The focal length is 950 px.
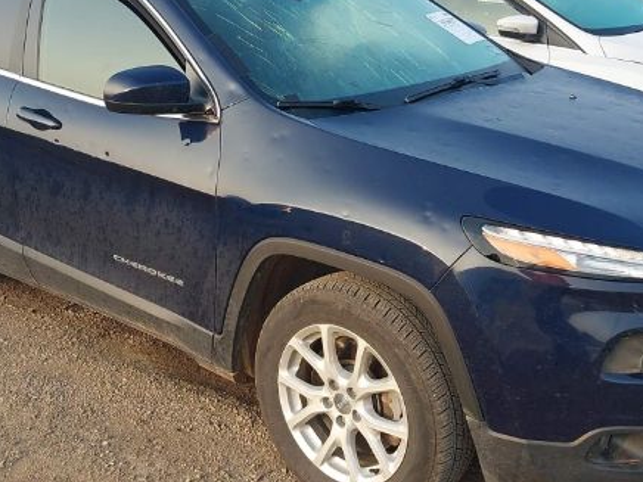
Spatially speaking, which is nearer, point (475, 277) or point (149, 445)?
point (475, 277)

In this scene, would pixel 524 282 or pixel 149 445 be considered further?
pixel 149 445

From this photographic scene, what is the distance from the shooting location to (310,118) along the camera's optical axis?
3.02 meters

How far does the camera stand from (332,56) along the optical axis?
11.2 feet

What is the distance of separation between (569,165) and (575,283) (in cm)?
48

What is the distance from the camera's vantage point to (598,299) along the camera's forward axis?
2.51 metres

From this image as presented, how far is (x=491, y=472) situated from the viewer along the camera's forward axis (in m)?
2.72

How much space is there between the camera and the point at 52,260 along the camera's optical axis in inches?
146

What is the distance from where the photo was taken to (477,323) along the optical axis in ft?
8.47

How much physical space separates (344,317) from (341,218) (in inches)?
11.5

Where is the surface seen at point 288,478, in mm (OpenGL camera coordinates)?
(-111, -784, -3230)

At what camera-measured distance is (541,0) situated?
21.1 ft

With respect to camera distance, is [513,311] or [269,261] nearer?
[513,311]

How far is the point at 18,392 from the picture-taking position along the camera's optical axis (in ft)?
12.4

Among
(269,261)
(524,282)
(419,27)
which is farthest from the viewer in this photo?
(419,27)

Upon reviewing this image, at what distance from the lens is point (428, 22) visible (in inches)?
157

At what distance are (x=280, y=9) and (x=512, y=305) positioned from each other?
158 centimetres

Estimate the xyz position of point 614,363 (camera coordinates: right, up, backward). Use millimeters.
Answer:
(763, -317, -2528)

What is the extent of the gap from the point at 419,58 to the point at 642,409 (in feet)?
5.48

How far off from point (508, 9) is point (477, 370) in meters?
4.41

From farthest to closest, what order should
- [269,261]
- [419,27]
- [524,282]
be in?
[419,27] → [269,261] → [524,282]

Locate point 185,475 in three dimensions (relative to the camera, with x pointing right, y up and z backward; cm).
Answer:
(-46, -78, -324)

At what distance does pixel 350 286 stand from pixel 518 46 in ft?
13.2
